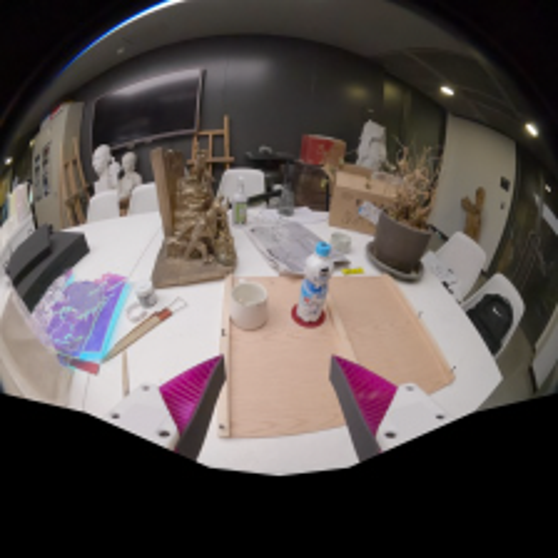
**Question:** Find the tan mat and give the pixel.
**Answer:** 300,362

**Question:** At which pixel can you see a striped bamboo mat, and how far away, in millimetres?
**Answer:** I'd need a view that shows the striped bamboo mat, and this one doesn't.

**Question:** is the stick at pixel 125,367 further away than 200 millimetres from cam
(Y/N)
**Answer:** Y

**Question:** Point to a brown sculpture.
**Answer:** 198,237

